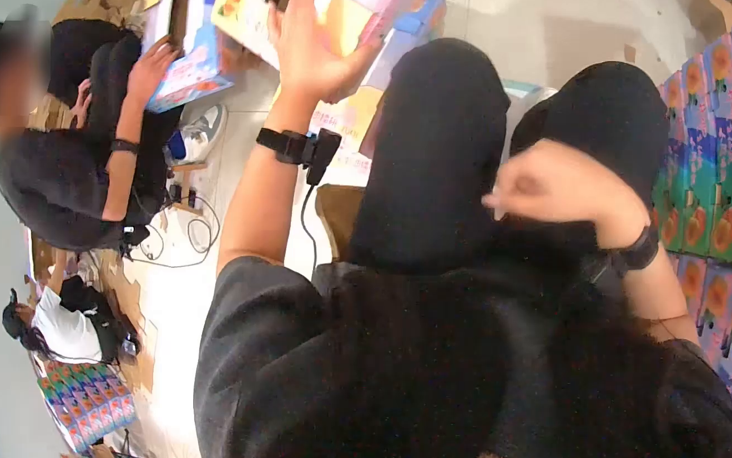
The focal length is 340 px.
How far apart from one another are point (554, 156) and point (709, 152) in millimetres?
449

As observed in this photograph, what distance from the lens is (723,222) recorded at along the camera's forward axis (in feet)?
1.061

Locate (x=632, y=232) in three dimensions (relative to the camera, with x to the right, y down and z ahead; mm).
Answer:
(236, 11, 237)

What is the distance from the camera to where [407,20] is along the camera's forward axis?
59.7 centimetres

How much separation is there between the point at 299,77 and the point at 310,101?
3.0 centimetres

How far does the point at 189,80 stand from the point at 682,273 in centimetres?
110.7

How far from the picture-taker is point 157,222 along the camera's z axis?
121.5 cm

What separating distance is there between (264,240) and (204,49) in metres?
0.525

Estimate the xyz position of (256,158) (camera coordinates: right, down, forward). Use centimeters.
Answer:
(-12.5, -7.5, 36.6)

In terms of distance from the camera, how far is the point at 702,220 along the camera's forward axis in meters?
0.390

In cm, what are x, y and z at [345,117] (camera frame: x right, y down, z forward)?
(-4.5, -22.1, 65.5)

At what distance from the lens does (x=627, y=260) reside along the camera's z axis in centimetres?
25.2

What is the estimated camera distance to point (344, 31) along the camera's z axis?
338 mm

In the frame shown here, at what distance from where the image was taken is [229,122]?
1101 mm

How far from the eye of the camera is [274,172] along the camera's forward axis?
0.371 m

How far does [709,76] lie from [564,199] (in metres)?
0.499

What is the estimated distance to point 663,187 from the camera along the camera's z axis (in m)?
0.536
